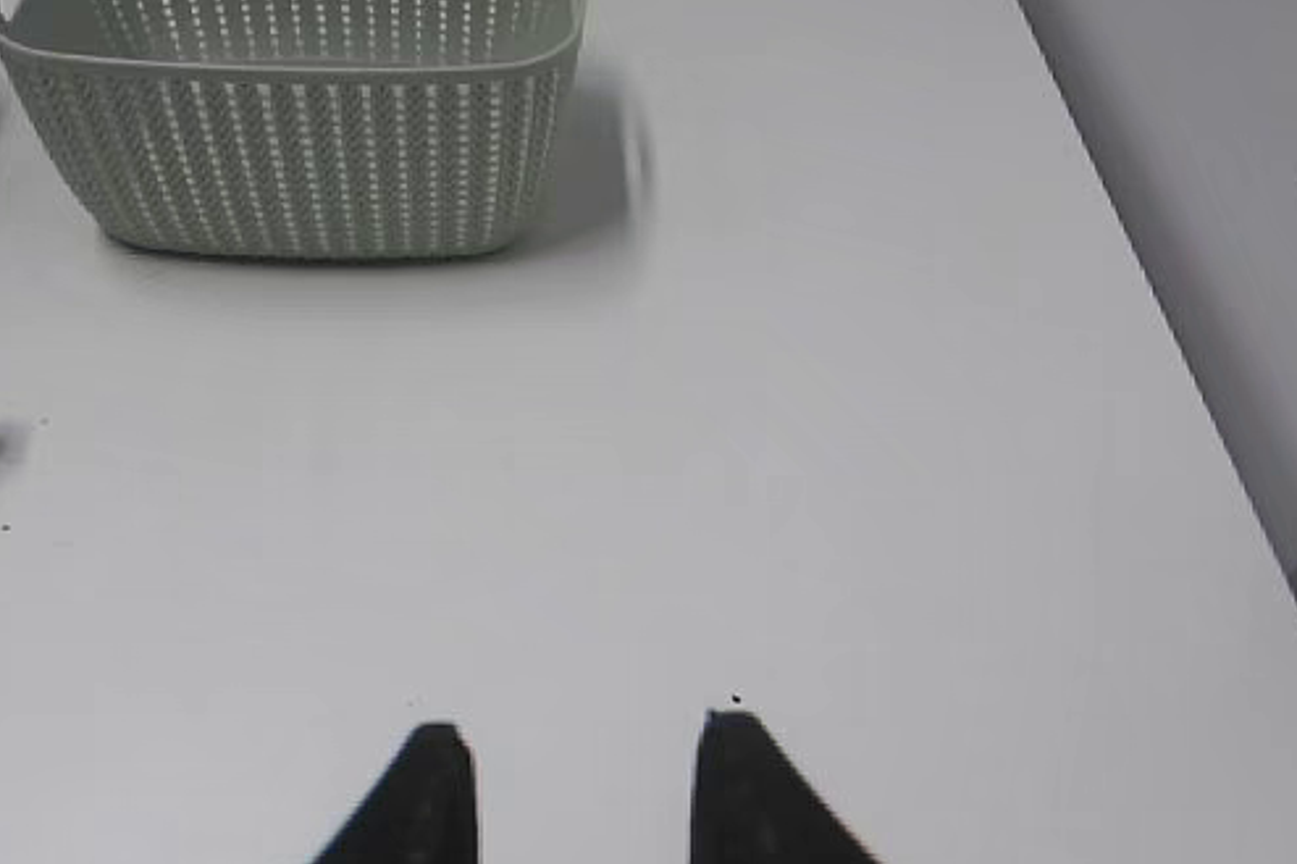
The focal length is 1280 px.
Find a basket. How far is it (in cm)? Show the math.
Location: (227, 114)
Edge pixels: (30, 115), (557, 115)
Size in the image = 557 - 30 = 527 px
True size ≈ 18.2 cm
Distance = focal length × true size / size in the image = 1280 × 18.2 / 527 = 44.2 cm
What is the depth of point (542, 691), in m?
0.383
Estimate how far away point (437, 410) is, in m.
0.453
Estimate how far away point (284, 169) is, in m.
0.455
